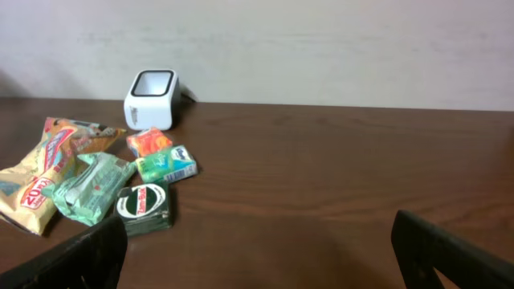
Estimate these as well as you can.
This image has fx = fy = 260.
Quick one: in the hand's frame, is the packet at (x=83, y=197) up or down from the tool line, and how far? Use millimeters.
110 mm down
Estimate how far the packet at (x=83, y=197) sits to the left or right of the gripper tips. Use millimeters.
200 mm left
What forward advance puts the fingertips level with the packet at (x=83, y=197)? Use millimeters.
174 mm
